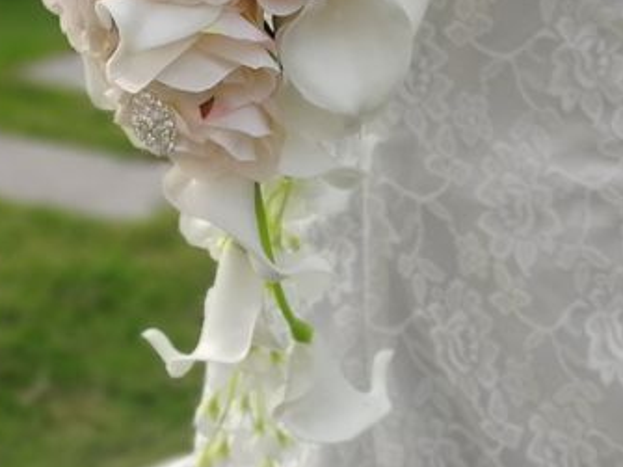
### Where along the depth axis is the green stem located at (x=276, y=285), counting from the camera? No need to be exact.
1.2 metres

